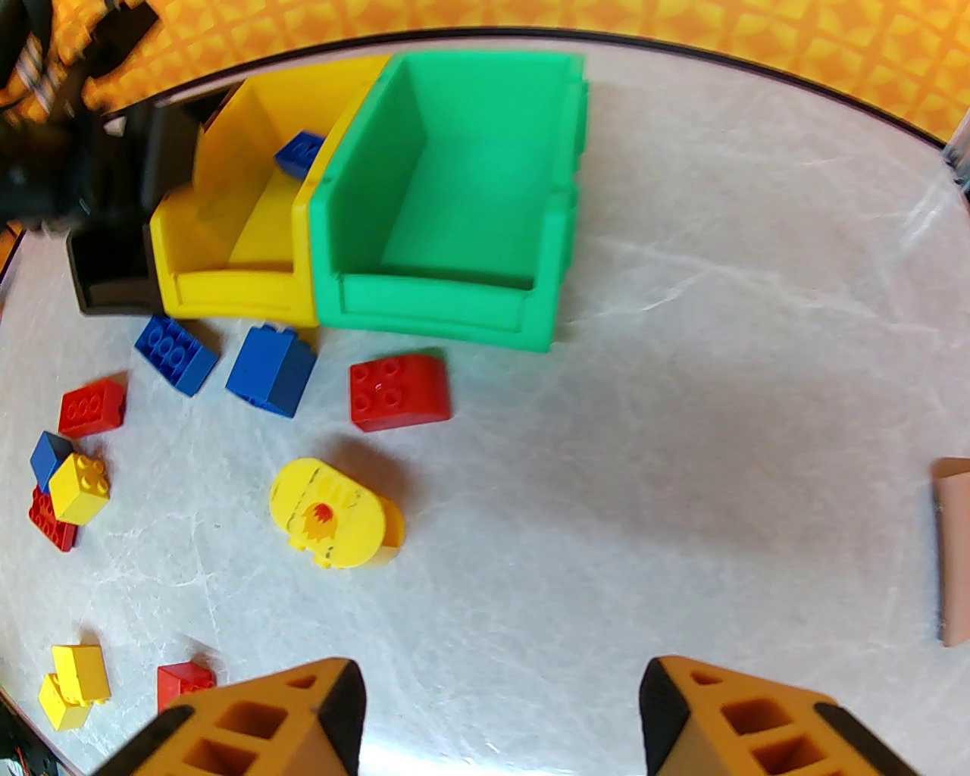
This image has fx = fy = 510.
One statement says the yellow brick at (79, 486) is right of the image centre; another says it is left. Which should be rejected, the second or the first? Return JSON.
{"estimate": "the first"}
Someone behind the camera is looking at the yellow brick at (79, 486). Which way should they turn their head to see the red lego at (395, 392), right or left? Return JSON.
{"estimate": "right"}
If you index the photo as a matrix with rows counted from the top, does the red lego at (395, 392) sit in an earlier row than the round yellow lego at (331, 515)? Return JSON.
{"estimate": "yes"}
